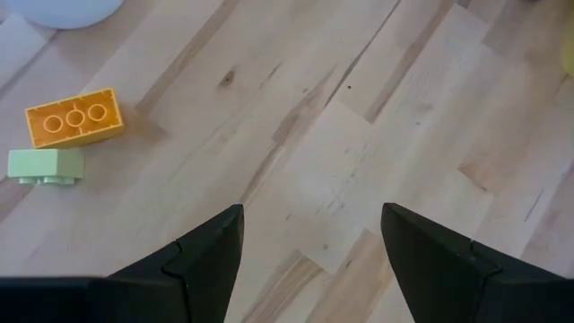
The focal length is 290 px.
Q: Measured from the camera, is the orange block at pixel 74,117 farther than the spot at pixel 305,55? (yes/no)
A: No
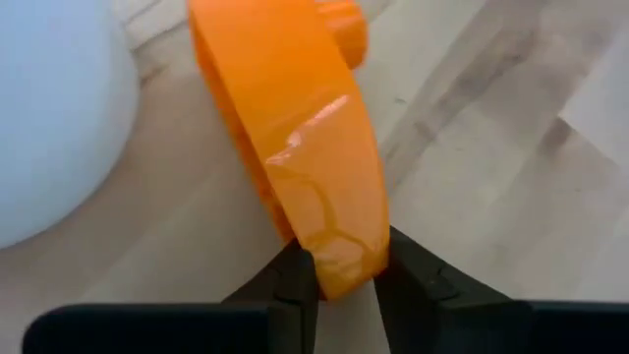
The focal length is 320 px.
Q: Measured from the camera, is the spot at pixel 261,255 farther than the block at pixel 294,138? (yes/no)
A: Yes
